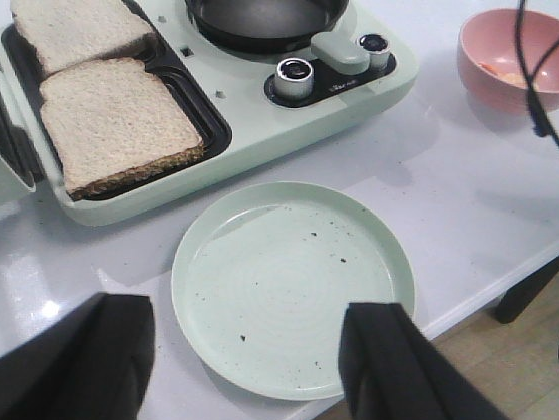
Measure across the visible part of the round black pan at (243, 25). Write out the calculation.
Physical size ≈ 13.0 cm
Edges: (197, 27), (333, 27)
Size in the image = 333 - 197 = 136 px
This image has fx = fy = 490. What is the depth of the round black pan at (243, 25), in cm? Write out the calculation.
Distance from the camera = focal length × physical size / size in the image = 490 × 13.0 / 136 = 46.8 cm
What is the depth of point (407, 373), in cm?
8.6
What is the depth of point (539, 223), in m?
0.43
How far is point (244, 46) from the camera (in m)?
0.46
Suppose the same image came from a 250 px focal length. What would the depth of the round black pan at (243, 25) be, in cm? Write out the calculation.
Distance from the camera = focal length × physical size / size in the image = 250 × 13.0 / 136 = 23.9 cm
